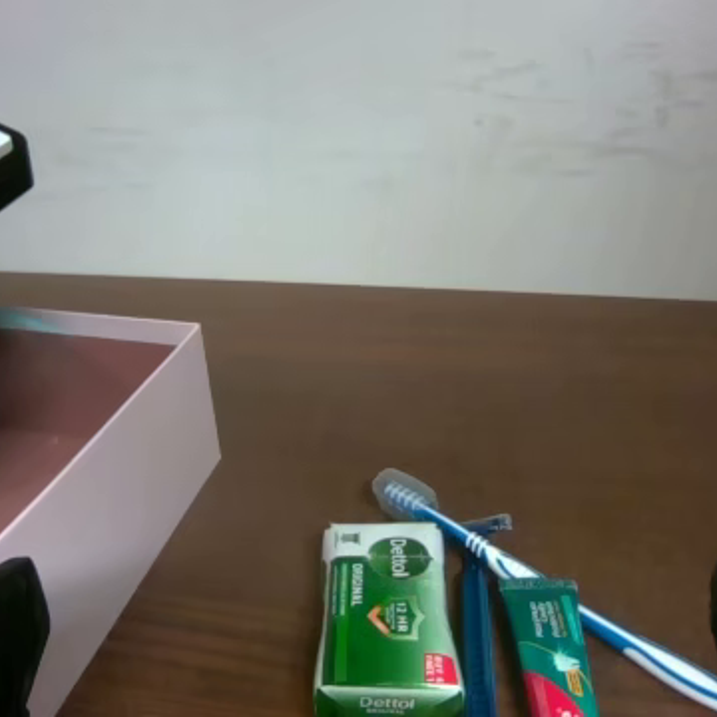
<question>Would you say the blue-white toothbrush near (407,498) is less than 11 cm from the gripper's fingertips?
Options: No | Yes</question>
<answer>No</answer>
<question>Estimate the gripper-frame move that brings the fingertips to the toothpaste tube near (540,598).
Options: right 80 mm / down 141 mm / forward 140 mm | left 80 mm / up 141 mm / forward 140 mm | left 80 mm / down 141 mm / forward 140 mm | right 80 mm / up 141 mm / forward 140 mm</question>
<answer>right 80 mm / down 141 mm / forward 140 mm</answer>
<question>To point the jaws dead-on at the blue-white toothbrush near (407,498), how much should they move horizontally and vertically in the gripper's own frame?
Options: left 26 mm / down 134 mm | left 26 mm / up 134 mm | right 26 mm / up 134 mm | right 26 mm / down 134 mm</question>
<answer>right 26 mm / down 134 mm</answer>
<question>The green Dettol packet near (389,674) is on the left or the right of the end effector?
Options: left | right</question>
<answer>right</answer>
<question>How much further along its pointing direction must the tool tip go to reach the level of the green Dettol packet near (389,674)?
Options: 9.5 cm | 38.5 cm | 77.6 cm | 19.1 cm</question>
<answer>9.5 cm</answer>
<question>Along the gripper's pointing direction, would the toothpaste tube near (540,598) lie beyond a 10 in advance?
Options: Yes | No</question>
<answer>No</answer>
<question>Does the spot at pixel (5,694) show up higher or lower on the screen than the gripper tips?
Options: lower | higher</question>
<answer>lower</answer>
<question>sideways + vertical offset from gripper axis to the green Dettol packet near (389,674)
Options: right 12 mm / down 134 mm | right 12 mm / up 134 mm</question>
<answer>right 12 mm / down 134 mm</answer>
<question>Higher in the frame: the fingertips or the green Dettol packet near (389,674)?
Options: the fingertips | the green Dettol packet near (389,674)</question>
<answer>the fingertips</answer>
